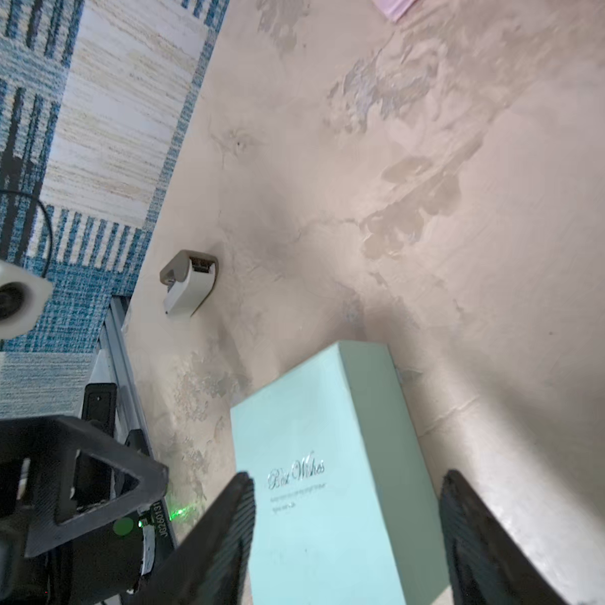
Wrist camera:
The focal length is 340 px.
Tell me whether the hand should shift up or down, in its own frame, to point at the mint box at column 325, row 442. Down.
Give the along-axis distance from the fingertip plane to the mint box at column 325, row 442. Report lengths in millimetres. 40 mm.
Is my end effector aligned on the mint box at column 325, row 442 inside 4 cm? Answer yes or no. Yes.
